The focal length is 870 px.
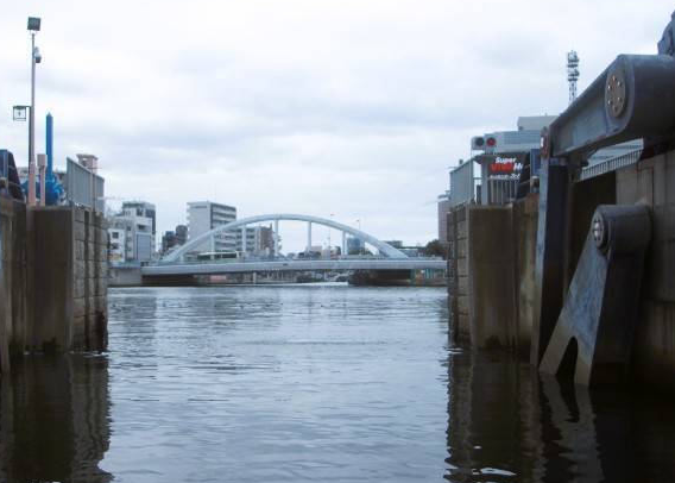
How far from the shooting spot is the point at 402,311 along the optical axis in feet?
187

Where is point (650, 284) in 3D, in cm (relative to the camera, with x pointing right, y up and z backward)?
(551, -77, -1535)

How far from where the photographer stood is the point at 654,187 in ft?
50.8

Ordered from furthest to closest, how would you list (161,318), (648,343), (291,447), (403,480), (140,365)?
(161,318) → (140,365) → (648,343) → (291,447) → (403,480)

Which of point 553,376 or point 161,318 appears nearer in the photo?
point 553,376

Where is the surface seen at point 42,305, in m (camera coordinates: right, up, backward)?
(-8.76, -1.88, -25.46)

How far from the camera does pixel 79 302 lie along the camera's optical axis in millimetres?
26364

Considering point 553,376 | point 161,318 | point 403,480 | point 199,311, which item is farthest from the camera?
point 199,311

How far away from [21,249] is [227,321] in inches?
801

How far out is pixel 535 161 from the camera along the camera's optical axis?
79.2ft

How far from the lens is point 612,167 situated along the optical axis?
65.0 ft

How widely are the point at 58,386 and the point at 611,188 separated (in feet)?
40.5

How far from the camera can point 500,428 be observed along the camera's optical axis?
43.4ft

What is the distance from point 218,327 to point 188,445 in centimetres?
2806

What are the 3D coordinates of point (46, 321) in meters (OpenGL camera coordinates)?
(-8.57, -2.37, -25.31)

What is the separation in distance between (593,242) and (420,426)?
17.5 ft

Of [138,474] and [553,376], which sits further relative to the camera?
[553,376]

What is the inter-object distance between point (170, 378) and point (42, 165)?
15.3 meters

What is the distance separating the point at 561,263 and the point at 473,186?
35.1 feet

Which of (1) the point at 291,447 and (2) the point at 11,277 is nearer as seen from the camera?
(1) the point at 291,447

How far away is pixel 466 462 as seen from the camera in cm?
1071

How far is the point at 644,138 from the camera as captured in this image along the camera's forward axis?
54.5 feet

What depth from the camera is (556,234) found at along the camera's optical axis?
19947mm
